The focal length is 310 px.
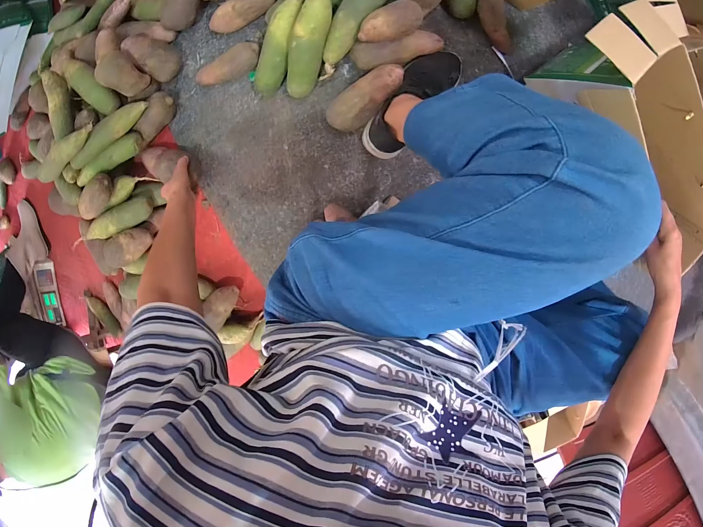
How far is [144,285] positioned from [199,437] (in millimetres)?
240

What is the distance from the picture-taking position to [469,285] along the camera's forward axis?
21.3 centimetres

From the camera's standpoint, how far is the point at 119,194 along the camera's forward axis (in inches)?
20.38

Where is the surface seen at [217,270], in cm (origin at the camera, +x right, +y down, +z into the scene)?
(-33.8, 2.0, 73.1)

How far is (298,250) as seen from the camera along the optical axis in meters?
0.357

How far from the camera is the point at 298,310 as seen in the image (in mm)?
348

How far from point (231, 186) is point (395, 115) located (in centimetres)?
38.1

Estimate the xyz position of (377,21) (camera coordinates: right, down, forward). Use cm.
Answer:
(2.7, -35.2, 35.0)

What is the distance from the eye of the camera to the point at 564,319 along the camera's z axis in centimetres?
37.2

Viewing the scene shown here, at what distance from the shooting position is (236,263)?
2.362 ft

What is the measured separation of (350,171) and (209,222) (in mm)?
344

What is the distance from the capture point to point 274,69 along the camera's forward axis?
0.453 m

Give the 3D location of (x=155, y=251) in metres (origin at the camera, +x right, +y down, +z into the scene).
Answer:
(-0.257, -0.013, 0.346)

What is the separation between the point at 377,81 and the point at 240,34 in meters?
0.303

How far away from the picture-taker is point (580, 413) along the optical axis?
2.405 feet

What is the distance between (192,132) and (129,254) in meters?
0.294

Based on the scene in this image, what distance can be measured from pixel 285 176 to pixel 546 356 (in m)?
0.571

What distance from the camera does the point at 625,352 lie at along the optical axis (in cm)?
29.4
